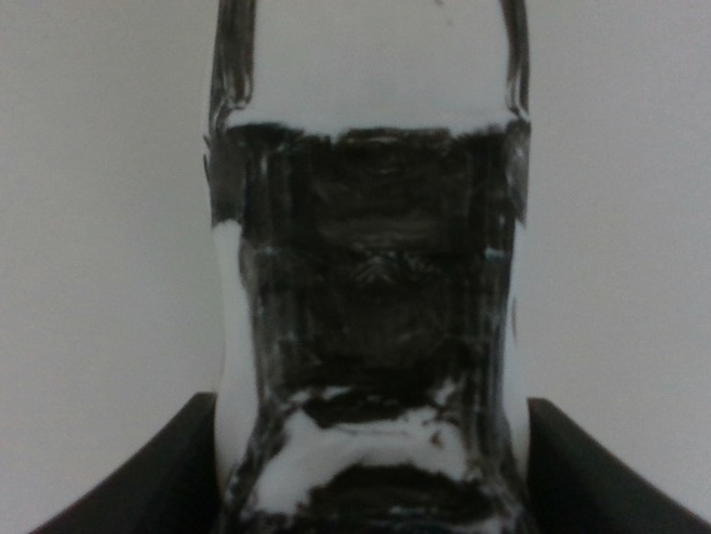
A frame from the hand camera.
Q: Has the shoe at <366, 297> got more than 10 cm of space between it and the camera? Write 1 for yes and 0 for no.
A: 0
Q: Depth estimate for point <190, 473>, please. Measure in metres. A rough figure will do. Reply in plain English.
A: Along the camera's viewing axis, point <190, 473> is 0.09 m out.
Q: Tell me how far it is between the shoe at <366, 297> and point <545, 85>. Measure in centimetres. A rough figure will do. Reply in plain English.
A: The segment joining the shoe at <366, 297> and point <545, 85> has a length of 9 cm.
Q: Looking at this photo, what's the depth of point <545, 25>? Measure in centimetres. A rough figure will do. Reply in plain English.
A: The camera sees point <545, 25> at a depth of 14 cm.
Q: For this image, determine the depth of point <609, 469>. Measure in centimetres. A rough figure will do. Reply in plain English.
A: Point <609, 469> lies at roughly 9 cm from the camera.
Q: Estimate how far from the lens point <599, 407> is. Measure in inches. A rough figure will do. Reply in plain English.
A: Point <599, 407> sits 6 in from the camera.
